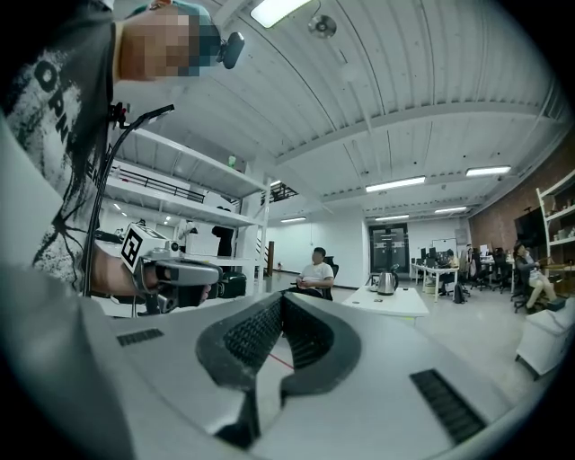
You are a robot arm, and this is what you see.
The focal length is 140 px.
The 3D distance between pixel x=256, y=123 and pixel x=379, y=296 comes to 2.57 meters.
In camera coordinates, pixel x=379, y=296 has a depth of 0.96 meters.
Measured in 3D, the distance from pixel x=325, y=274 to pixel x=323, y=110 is 2.34 meters.
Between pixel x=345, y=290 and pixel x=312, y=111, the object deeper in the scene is pixel x=345, y=290.
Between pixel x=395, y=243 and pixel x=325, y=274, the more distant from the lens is pixel x=395, y=243.
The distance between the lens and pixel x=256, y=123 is 1.68 meters.
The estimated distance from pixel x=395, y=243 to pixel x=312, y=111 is 6.52 meters.
